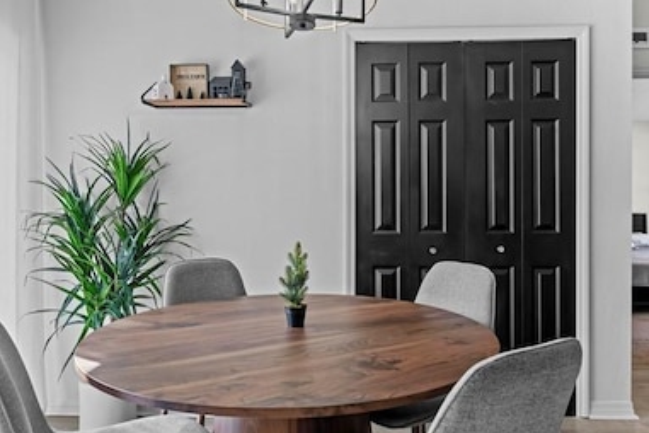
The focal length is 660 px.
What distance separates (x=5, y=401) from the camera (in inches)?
52.6

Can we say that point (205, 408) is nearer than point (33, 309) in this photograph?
Yes

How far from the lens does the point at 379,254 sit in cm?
372

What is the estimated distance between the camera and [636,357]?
200 inches

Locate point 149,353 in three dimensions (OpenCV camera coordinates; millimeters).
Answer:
(-450, 352, 1687)

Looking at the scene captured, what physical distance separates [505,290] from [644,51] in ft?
6.90

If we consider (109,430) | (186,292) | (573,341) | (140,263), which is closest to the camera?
(573,341)

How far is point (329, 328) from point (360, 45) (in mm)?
2130

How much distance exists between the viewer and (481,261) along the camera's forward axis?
368 cm

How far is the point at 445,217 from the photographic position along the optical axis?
370cm

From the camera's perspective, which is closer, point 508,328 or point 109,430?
point 109,430

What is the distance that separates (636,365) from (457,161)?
2332 millimetres

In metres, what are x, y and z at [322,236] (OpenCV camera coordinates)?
(-0.01, 0.11, 3.80)

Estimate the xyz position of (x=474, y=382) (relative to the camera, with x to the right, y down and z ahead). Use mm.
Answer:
(250, 277, 1108)

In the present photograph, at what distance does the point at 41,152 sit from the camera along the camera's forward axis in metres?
3.77

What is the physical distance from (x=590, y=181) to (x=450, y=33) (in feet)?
3.67

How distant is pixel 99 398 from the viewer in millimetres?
3245

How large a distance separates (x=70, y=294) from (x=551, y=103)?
9.00ft

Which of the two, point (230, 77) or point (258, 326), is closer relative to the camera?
point (258, 326)

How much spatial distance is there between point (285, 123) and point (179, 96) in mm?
613

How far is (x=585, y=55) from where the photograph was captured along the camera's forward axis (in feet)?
12.0

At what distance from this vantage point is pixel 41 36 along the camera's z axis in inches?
149

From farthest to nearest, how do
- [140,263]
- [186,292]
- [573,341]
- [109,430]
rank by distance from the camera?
[140,263]
[186,292]
[109,430]
[573,341]
